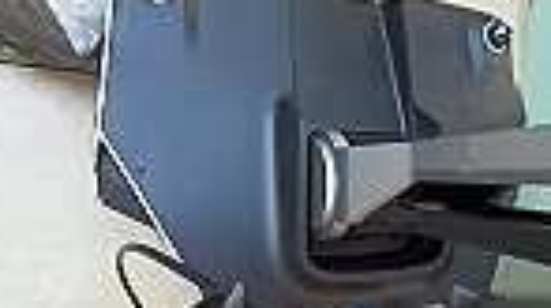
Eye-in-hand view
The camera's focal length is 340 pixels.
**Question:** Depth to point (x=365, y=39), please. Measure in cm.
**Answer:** approximately 54.2 centimetres

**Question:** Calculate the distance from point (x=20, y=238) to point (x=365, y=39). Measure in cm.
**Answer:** approximately 67.7 centimetres

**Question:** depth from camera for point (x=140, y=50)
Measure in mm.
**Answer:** approximately 401 millimetres

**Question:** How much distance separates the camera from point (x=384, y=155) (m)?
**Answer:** approximately 0.291 metres

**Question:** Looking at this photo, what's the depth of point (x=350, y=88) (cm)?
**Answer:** approximately 51.0 centimetres

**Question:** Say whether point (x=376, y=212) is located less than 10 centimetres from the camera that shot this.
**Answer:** no

